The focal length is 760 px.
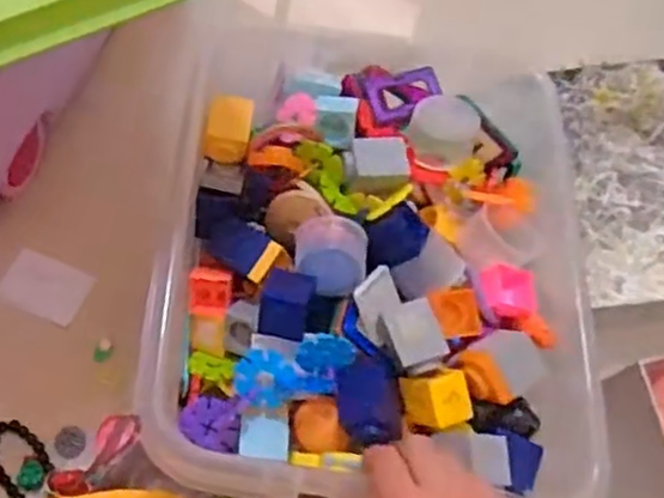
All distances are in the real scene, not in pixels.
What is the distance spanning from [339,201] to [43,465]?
30.9 cm

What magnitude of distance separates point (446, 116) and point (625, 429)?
10.31 inches

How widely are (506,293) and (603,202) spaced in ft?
0.713

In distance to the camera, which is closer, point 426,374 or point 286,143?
point 426,374

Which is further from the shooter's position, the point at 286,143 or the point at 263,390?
the point at 286,143

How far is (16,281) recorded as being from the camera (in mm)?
626

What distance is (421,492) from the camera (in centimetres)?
44.2

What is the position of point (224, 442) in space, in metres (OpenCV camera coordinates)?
(-0.074, 0.128, 0.518)

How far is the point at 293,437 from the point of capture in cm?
53.2

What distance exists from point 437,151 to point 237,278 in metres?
0.197

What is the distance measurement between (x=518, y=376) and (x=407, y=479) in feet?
0.506

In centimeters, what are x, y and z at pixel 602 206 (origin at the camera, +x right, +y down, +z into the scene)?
(22.7, -4.0, 74.6)

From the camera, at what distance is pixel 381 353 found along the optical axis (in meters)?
0.541

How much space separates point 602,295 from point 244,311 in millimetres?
315

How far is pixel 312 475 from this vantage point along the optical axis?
1.588 feet

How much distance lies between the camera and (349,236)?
1.880ft

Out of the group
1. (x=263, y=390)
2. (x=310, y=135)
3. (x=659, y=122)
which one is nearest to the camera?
(x=263, y=390)

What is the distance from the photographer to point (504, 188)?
647 mm

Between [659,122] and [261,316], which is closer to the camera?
[261,316]

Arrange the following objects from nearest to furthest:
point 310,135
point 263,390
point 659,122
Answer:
point 263,390, point 310,135, point 659,122

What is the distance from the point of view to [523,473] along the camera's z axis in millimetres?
550

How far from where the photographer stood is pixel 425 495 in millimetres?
441

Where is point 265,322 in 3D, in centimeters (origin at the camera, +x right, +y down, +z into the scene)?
(-4.9, 5.0, 53.8)
